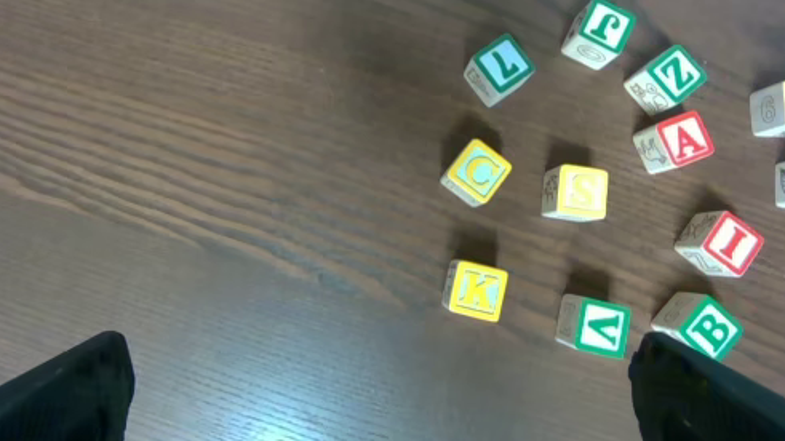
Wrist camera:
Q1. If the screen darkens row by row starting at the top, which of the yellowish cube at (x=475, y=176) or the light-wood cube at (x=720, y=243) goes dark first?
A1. the yellowish cube

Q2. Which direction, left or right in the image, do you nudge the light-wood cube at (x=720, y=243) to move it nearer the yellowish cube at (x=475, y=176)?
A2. left

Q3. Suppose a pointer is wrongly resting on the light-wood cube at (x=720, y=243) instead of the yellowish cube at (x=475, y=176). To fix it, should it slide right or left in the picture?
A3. left

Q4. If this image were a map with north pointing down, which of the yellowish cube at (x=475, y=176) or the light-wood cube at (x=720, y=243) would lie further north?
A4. the light-wood cube

